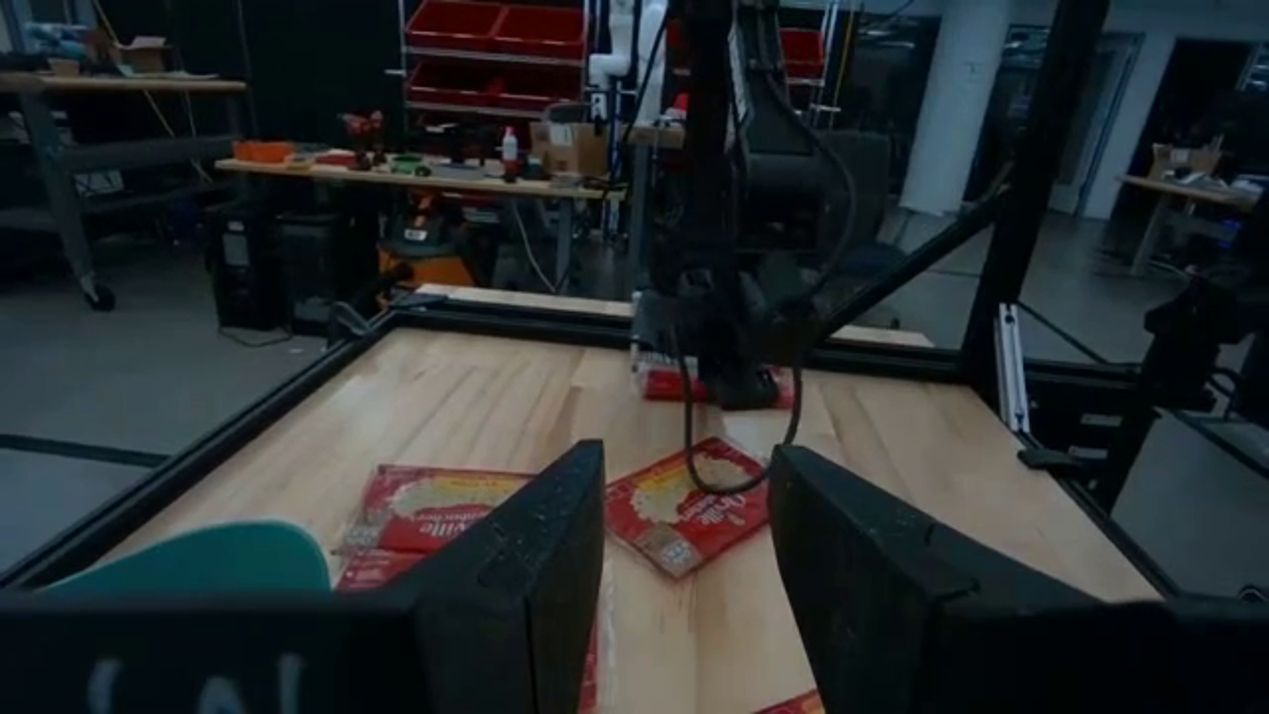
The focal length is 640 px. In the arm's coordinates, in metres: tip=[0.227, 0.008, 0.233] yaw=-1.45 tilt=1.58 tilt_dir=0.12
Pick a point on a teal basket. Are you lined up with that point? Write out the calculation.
Teal basket: pixel (189, 560)
Spot straight below the gripper: below the image
Offset right in the image ≈ -0.189 m
Offset up in the image ≈ 0.126 m
Image right, in the arm's axes = (cos(yaw), sin(yaw)) = (cos(-1.45), sin(-1.45)) = (0.121, -0.993)
Image up, in the arm's axes = (-sin(yaw), cos(yaw)) = (0.993, 0.121)
Move = offset right × image right + offset up × image up = -0.189 × (0.121, -0.993) + 0.126 × (0.993, 0.121) = (0.102, 0.203) m
Goal = tip + move = (0.227, 0.008) + (0.102, 0.203) = (0.329, 0.211) m
Distance to move = √(0.102² + 0.203²) = 0.227 m
Lined up (within 0.02 m)? 0.227 ≥ 0.02, so no
